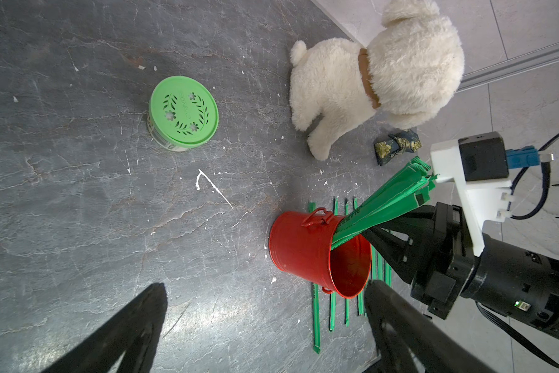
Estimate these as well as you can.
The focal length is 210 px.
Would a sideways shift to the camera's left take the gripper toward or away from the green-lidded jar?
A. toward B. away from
A
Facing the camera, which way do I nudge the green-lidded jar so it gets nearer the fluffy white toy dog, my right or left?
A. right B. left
B
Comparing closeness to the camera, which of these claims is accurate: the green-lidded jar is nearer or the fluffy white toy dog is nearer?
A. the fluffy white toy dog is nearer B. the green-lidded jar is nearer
B
